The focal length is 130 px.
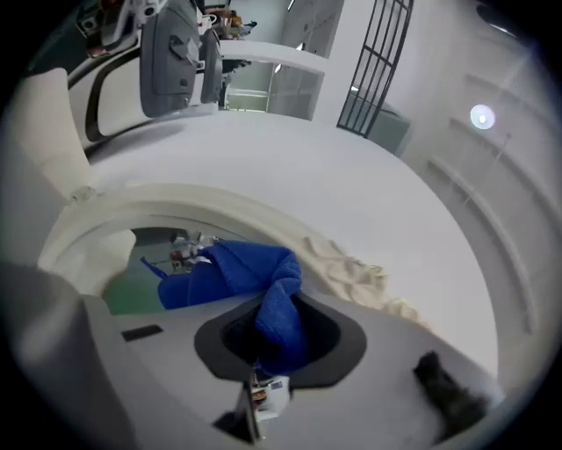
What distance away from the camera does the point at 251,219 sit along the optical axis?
0.537 feet

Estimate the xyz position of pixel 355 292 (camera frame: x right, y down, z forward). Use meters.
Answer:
(0.075, 0.070, 0.119)

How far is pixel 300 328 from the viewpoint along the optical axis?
7.4 cm

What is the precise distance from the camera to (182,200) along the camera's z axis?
162 mm

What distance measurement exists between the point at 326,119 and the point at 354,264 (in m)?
2.48

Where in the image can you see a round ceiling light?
(482, 117)

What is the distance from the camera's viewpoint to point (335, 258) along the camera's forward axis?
143mm

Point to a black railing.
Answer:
(377, 62)

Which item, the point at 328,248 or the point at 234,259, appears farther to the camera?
the point at 328,248

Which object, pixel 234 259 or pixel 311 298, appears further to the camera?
pixel 234 259

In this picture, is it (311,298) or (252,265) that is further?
(252,265)

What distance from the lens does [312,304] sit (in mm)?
76

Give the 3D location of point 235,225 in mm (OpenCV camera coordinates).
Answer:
(-62, 2, 169)

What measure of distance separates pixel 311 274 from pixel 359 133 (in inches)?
123.83

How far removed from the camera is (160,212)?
0.17m

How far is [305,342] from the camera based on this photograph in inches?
2.70

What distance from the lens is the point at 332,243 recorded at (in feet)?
0.52

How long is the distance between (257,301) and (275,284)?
0.057 feet

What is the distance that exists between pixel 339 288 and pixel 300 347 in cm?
7.7
